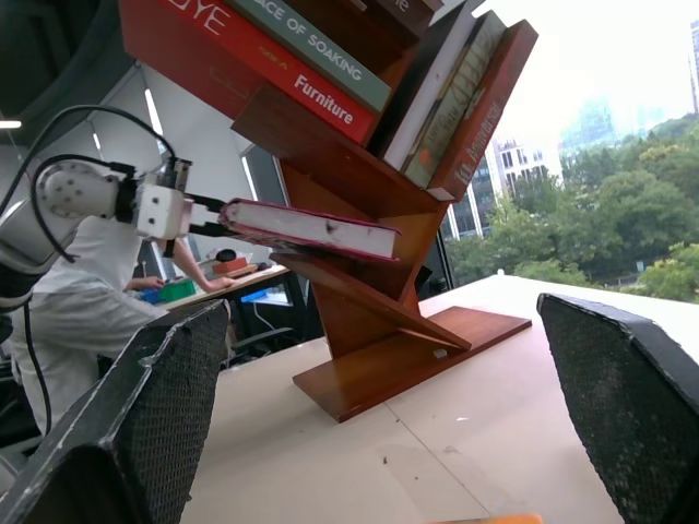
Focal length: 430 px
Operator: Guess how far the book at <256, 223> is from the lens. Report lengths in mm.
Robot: 389 millimeters
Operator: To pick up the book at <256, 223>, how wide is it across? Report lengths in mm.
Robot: 32 millimeters
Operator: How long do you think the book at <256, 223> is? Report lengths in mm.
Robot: 165 millimeters
